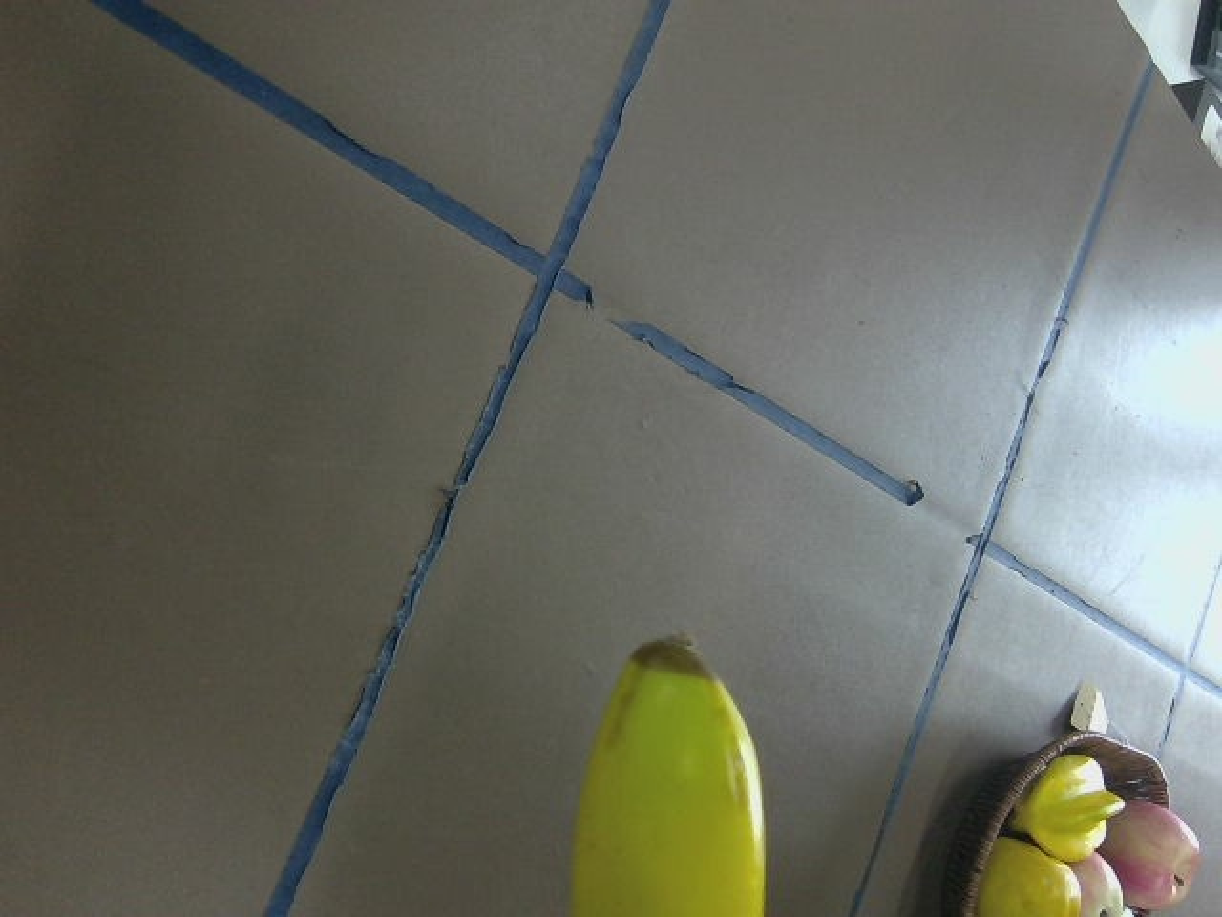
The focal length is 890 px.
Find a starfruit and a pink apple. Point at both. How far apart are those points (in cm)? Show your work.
Starfruit: at (1066, 807), depth: about 62.5 cm
Pink apple: at (1152, 849), depth: about 69.7 cm
Gap in the image plane: about 12.3 cm
Depth gap = 69.7 - 62.5 = 7.2 cm
Distance = sqrt(gap in the image plane^2 + depth gap^2) = sqrt(12.3^2 + 7.2^2) = 14.3 cm
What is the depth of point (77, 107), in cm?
29.1
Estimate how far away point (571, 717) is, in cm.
43.9
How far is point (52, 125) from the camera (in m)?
0.287
